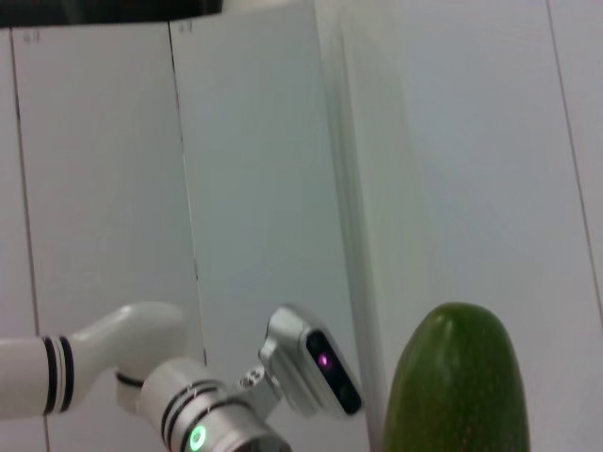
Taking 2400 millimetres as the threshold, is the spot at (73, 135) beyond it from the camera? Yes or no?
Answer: No
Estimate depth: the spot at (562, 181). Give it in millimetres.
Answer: 569 millimetres
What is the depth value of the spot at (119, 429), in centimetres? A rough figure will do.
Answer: 141 centimetres
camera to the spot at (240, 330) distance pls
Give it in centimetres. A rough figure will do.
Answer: 141 centimetres
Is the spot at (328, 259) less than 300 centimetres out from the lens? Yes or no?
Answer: Yes
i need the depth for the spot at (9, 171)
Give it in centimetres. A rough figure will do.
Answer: 141 centimetres
